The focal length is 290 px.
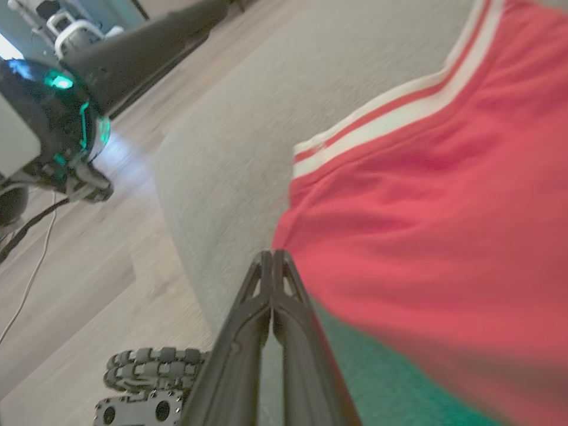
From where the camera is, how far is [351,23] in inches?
12.97

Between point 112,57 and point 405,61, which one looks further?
point 405,61

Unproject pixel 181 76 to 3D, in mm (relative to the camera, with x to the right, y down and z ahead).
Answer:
(-651, -866, 1874)

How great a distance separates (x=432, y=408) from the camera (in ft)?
0.356

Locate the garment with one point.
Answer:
(481, 225)

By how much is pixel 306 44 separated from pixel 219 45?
5.846 feet

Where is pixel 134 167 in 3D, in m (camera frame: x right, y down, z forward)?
(-0.734, -0.225, 1.407)

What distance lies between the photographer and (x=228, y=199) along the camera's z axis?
0.823 ft

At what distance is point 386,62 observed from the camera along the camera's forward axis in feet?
0.802

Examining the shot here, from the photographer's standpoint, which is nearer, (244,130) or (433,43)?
(433,43)

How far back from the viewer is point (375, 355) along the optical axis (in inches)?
5.04

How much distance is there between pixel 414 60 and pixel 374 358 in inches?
8.37

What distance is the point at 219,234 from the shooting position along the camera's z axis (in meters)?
0.234

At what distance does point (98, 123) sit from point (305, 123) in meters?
0.161

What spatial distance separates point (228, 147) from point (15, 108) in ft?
0.653

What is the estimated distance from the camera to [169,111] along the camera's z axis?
5.296 ft

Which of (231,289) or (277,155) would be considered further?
(277,155)

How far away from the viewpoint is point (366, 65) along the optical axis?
0.256 m
